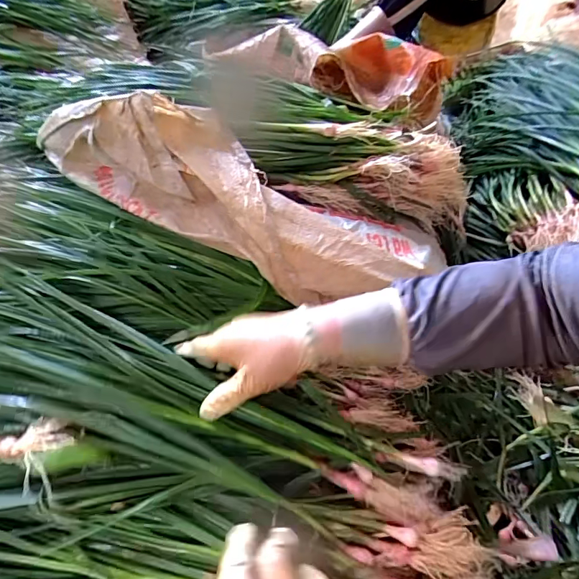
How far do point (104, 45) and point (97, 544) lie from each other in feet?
4.694

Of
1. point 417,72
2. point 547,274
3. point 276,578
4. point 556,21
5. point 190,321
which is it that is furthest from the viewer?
point 556,21

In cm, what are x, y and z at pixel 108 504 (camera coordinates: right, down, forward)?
(-14.4, 17.1, 35.3)

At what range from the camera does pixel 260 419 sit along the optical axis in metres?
0.402

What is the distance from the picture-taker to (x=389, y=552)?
1.205 ft

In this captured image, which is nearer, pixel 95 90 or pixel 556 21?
pixel 95 90

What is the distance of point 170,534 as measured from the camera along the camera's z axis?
36.1 cm

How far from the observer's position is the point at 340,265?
1.432ft

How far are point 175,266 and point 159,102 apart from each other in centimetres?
16.4

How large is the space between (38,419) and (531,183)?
795mm

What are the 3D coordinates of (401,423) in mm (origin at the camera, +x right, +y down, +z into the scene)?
(122, 146, 482)

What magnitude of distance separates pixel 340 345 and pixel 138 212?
26.9 centimetres

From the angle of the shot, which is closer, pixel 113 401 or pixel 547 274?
pixel 547 274

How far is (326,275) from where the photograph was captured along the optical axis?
1.435 feet

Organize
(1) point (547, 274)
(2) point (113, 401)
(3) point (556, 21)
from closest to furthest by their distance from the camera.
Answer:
(1) point (547, 274), (2) point (113, 401), (3) point (556, 21)

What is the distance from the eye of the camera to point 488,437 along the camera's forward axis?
1.747 ft

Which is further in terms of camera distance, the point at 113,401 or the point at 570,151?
the point at 570,151

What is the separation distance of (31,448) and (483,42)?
6.312ft

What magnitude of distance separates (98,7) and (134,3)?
0.470 ft

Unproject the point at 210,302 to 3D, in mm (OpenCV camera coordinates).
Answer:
(-82, 14, 460)

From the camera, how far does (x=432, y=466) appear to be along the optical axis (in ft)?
1.339

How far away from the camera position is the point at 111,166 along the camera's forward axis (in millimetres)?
482

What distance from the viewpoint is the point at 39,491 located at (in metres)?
0.341
